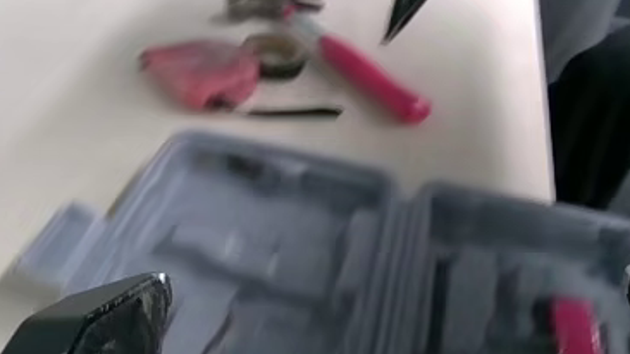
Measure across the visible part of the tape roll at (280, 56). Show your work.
Actual size ~ 3.4 cm
Edge pixels: (255, 56), (307, 56)
Size in the image = 307 - 255 = 52 px
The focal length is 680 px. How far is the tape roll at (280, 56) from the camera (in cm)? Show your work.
Distance = focal length * actual size / size in the image = 680 * 3.4 / 52 = 44.5 cm
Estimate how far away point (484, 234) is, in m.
0.319
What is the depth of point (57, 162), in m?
0.339
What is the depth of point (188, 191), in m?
0.318
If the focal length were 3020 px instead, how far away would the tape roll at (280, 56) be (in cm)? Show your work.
Distance = focal length * actual size / size in the image = 3020 * 3.4 / 52 = 197.5 cm
